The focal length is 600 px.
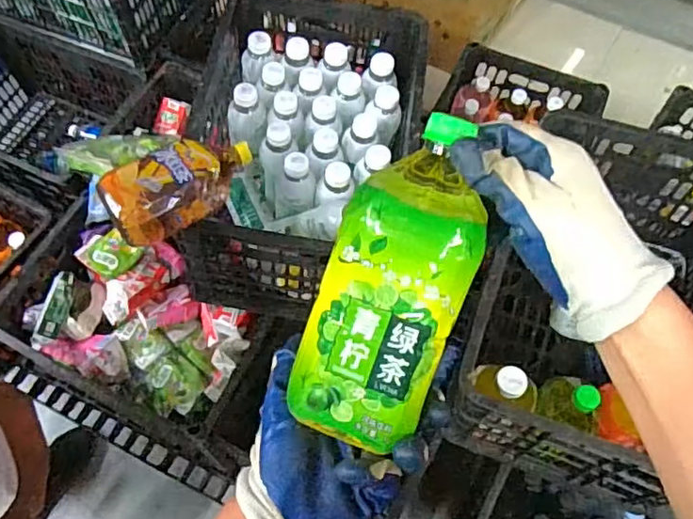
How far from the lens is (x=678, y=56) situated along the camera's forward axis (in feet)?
6.58

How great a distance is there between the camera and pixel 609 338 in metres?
0.33

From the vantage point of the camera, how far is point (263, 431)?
402mm

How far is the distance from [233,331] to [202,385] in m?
0.12

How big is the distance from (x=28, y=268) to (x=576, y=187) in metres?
1.09

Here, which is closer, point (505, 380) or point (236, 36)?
point (505, 380)

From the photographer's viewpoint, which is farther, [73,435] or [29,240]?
[73,435]

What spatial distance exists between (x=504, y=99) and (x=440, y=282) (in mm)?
1198

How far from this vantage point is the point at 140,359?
1120mm

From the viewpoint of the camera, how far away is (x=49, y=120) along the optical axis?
5.246ft

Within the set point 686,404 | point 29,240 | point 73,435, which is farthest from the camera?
point 73,435

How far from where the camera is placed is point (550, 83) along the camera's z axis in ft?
4.65

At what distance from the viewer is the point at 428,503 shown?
129.1 centimetres

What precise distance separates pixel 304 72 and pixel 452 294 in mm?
802

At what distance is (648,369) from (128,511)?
4.196 feet

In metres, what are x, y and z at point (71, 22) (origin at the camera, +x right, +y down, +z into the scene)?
(-0.651, -0.561, 1.371)

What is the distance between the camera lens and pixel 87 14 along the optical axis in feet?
4.30

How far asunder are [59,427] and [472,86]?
47.90 inches

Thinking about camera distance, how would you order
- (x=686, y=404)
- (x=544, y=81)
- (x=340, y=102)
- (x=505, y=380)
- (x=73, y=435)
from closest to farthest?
1. (x=686, y=404)
2. (x=505, y=380)
3. (x=340, y=102)
4. (x=73, y=435)
5. (x=544, y=81)

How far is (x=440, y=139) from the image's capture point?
36.3cm

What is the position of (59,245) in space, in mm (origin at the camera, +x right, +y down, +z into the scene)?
(-581, -28, 1180)

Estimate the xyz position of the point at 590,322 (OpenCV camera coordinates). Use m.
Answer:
(0.134, 0.035, 0.339)

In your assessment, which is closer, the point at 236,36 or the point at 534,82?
the point at 236,36
